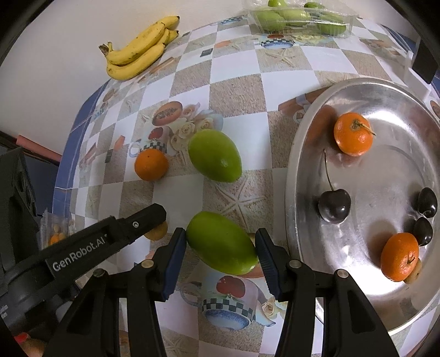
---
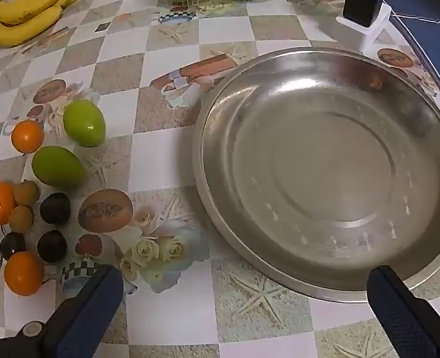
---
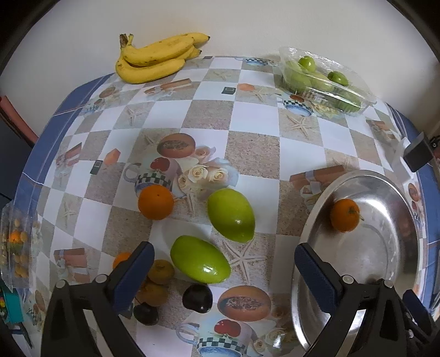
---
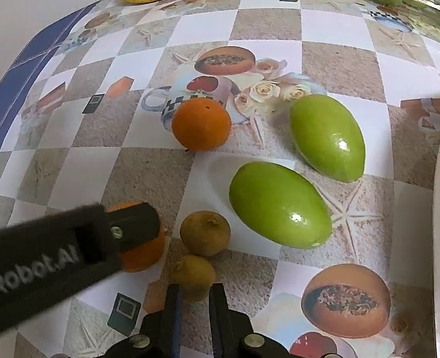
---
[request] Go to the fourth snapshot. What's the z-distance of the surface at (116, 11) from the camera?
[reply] 13.6 inches
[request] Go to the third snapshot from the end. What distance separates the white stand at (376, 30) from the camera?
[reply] 11.7 inches
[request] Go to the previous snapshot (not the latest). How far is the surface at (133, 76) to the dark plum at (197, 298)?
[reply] 16.1 inches
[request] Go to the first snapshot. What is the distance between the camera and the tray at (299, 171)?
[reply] 4.1 inches
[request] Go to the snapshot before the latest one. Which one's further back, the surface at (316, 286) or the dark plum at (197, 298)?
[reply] The dark plum at (197, 298)
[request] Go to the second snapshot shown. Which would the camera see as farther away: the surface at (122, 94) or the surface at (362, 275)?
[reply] The surface at (122, 94)
